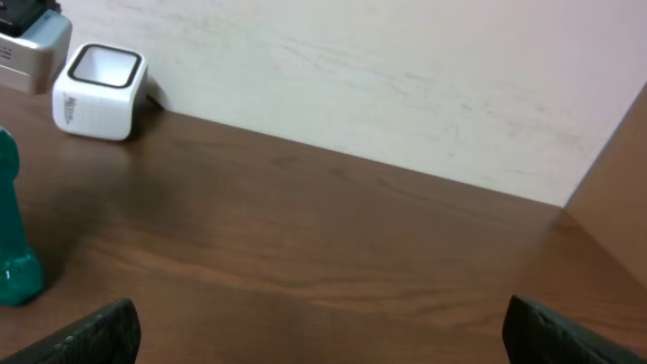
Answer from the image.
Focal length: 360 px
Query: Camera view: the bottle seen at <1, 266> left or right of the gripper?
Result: left
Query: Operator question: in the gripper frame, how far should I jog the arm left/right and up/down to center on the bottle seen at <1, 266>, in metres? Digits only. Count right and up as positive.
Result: (-0.196, -0.059)
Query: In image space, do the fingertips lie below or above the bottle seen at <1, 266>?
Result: below
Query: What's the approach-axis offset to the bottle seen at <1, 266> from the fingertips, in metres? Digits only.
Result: 0.112
